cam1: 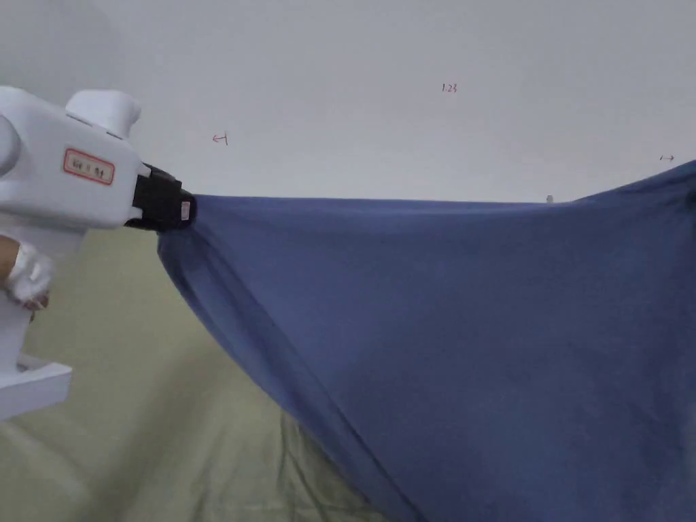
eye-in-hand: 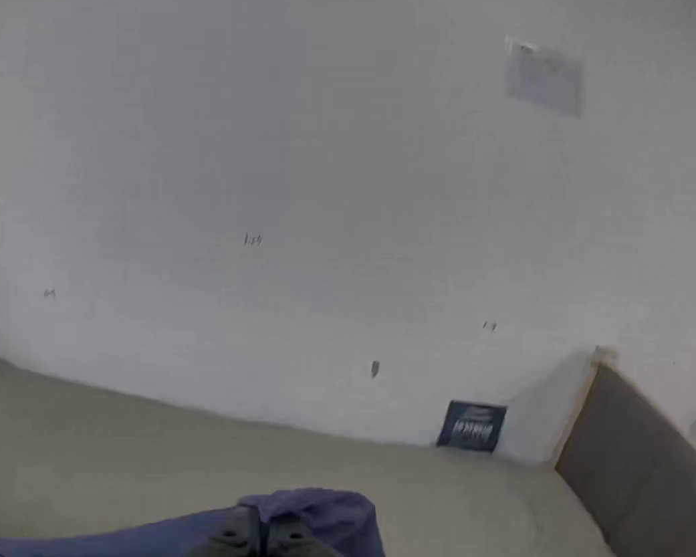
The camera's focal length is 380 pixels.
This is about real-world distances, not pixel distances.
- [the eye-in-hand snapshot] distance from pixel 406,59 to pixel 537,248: 0.57 metres
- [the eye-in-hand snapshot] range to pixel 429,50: 0.84 metres
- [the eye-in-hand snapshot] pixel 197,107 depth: 0.81 metres
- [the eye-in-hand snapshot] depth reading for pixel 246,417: 0.97 metres
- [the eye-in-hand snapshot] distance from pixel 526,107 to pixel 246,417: 1.12 metres
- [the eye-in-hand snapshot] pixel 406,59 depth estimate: 0.84 metres
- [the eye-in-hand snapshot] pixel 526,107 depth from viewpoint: 0.89 metres
